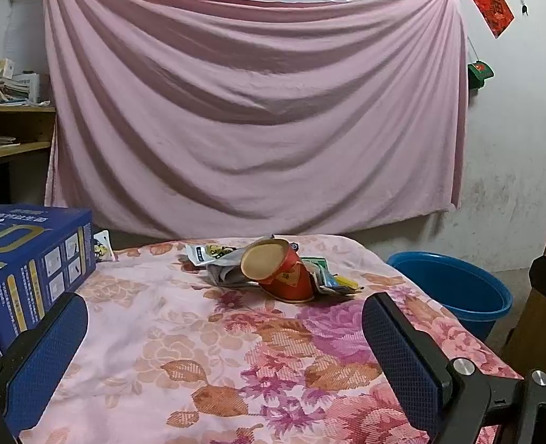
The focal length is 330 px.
Which is the more faraway one, point (x=117, y=126) or point (x=364, y=283)? Point (x=117, y=126).
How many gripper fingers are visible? There are two gripper fingers.
Need depth of the floral cloth near (x=166, y=376) from the camera. 20.4 cm.
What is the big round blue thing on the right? a plastic tub
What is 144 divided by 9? 16
Distance between point (x=286, y=37) and the floral cloth near (x=166, y=376) please 123.0 cm.
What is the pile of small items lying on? a floral cloth
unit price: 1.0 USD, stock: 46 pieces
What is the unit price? 1.0 USD
